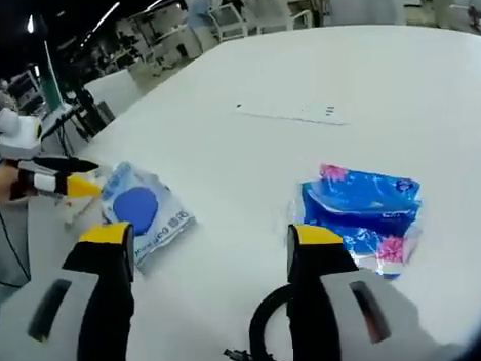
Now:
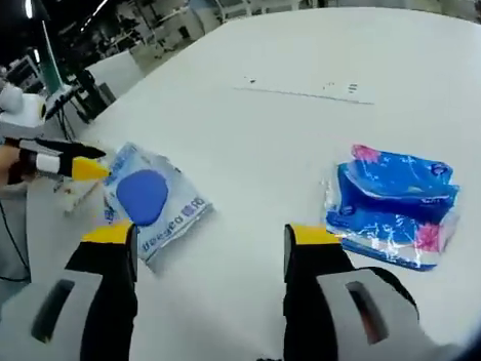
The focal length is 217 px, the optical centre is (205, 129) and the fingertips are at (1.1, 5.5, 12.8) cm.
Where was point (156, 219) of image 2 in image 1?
[147, 230]
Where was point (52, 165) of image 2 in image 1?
[49, 184]
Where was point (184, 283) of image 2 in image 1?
[169, 287]
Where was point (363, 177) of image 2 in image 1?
[327, 194]
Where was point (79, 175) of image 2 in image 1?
[75, 193]
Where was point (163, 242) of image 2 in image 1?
[152, 249]
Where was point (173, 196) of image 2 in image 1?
[162, 210]
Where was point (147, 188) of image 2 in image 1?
[139, 203]
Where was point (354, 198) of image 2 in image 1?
[317, 213]
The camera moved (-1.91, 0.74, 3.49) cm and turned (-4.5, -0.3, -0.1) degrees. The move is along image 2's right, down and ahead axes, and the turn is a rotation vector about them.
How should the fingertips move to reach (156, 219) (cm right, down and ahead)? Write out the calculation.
In image 1: (147, 230)
Lens distortion: too large to triangulate
Depth by eye ≈ 24.1 cm
Right of the camera ≈ -5.9 cm
Down from the camera ≈ 10.9 cm
Offset = (right, down, depth) − fingertips = (-5.9, 10.9, 24.1) − (1.1, 5.5, 12.8) = (-7.0, 5.4, 11.3) cm
Is that point where the fingertips would close? no
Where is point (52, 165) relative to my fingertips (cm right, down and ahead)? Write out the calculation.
In image 1: (49, 184)
Lens distortion: too large to triangulate
Depth by eye ≈ 20.6 cm
Right of the camera ≈ -17.9 cm
Down from the camera ≈ 4.2 cm
Offset = (right, down, depth) − fingertips = (-17.9, 4.2, 20.6) − (1.1, 5.5, 12.8) = (-19.0, -1.3, 7.8) cm
Is that point where the fingertips would close? no
